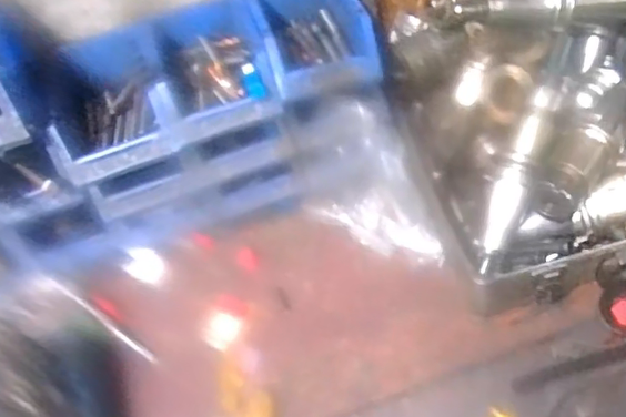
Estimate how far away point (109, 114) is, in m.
0.606
